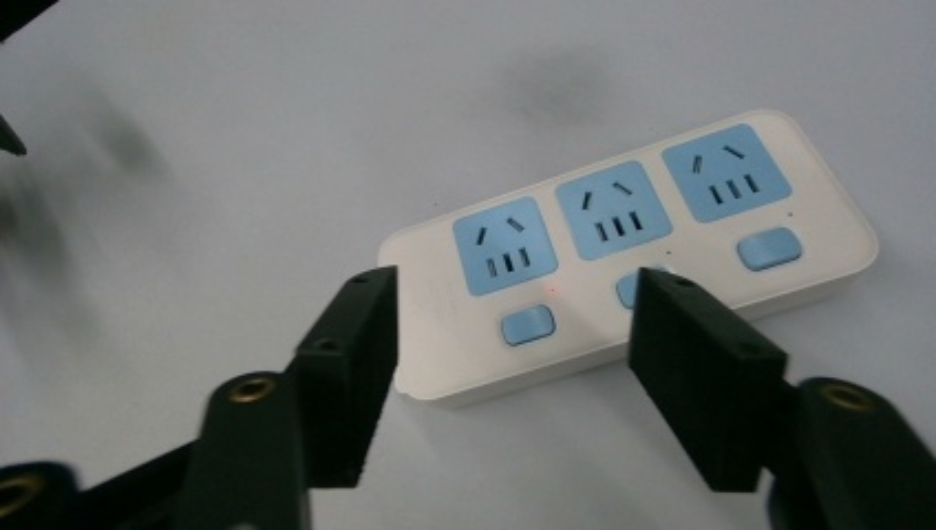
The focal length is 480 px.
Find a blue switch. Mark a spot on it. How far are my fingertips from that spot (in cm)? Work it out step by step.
Where the fingertips would meet: at (505, 292), depth ≈ 11.2 cm
Blue switch: at (528, 325), depth ≈ 16.7 cm
Ahead = object depth - fingertip depth = 16.7 - 11.2 = 5.5 cm
Right of the fingertips ≈ 1.3 cm
Down from the fingertips ≈ 1.5 cm
Straight-line distance = √(ahead² + right² + down²) = √(5.5² + 1.3² + 1.5²) = 5.8 cm
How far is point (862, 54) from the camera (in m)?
0.208
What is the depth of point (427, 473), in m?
0.184
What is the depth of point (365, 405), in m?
0.078
